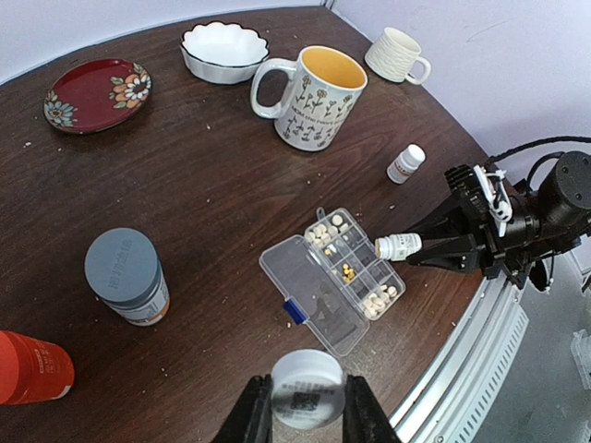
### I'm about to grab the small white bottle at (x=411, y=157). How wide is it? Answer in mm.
33

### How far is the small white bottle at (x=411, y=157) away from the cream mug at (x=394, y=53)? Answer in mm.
282

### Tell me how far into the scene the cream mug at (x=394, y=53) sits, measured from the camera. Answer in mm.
531

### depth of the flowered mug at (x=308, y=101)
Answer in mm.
338

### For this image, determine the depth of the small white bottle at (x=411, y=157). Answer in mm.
404

